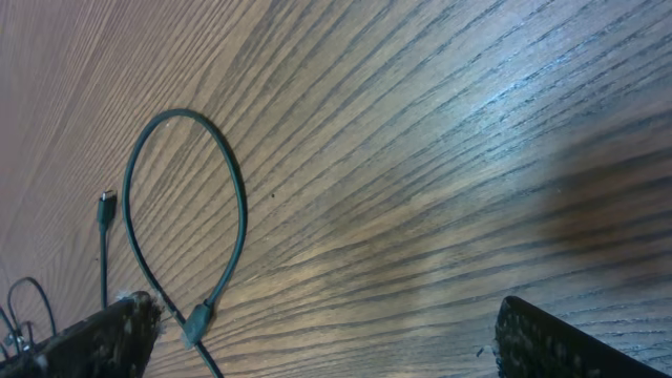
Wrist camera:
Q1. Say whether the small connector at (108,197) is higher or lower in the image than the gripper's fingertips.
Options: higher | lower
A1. higher

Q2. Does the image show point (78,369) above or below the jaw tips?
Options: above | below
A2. below

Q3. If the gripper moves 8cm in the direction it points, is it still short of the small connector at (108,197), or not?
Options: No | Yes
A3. Yes

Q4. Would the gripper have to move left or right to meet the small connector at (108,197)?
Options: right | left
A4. left

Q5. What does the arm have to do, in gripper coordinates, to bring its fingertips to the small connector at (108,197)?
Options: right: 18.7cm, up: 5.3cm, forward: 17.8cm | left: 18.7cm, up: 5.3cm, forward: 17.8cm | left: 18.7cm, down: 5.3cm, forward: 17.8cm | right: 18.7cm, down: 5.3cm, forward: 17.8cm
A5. left: 18.7cm, down: 5.3cm, forward: 17.8cm

